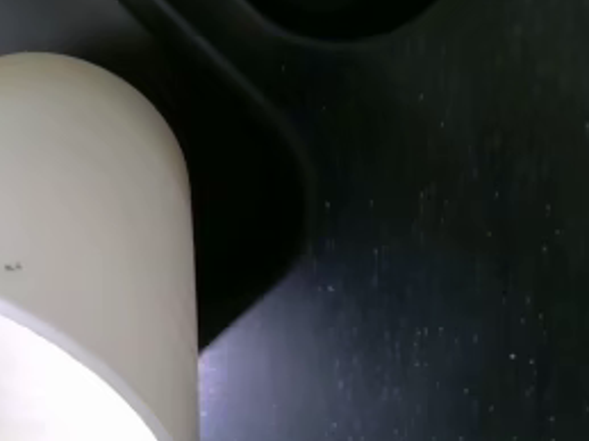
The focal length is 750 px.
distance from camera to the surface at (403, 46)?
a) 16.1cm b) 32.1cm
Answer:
a
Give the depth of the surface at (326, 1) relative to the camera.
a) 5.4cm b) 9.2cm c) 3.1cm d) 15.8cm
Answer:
d
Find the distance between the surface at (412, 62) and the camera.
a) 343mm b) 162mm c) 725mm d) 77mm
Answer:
b
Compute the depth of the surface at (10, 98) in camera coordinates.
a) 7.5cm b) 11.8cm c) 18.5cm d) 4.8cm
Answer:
b
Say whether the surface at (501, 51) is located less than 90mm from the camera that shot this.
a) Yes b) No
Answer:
b
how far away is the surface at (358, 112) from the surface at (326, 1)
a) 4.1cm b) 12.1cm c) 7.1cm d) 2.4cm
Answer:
d
